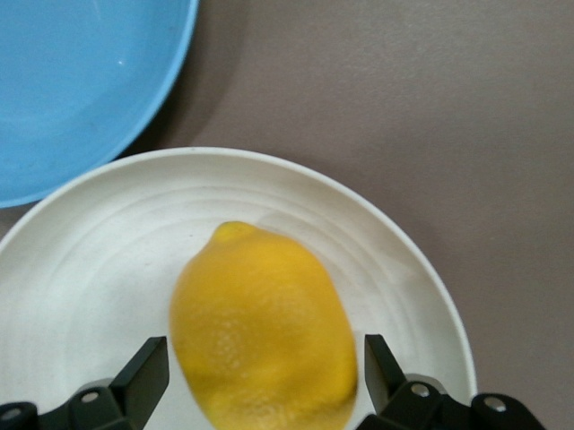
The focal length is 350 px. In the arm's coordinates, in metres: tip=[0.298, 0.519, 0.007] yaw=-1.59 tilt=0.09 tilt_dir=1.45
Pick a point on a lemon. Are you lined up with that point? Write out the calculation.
Lemon: pixel (264, 342)
Going straight down, the gripper lands at: (266, 342)
Error right in the picture ~ 0.005 m
Error up in the picture ~ 0.021 m
Picture right, in the arm's axes = (cos(yaw), sin(yaw)) = (cos(-1.59), sin(-1.59)) = (-0.019, -1.000)
Picture up, in the arm's axes = (-sin(yaw), cos(yaw)) = (1.000, -0.019)
Move = error right * picture right + error up * picture up = 0.005 * (-0.019, -1.000) + 0.021 * (1.000, -0.019) = (0.021, -0.005) m
Goal = tip + move = (0.298, 0.519) + (0.021, -0.005) = (0.319, 0.514) m
Distance to move = sqrt(0.021**2 + (-0.005)**2) = 0.022 m
Lined up (within 0.02 m)? 0.022 >= 0.02, so no
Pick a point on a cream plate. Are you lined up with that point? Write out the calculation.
Cream plate: pixel (92, 260)
Going straight down, the gripper lands at: (266, 342)
Error right in the picture ~ -0.079 m
Error up in the picture ~ 0.041 m
Picture right, in the arm's axes = (cos(yaw), sin(yaw)) = (cos(-1.59), sin(-1.59)) = (-0.019, -1.000)
Picture up, in the arm's axes = (-sin(yaw), cos(yaw)) = (1.000, -0.019)
Move = error right * picture right + error up * picture up = -0.079 * (-0.019, -1.000) + 0.041 * (1.000, -0.019) = (0.043, 0.078) m
Goal = tip + move = (0.298, 0.519) + (0.043, 0.078) = (0.341, 0.597) m
Distance to move = sqrt(0.043**2 + 0.078**2) = 0.089 m
Lined up (within 0.02 m)? 0.089 >= 0.02, so no
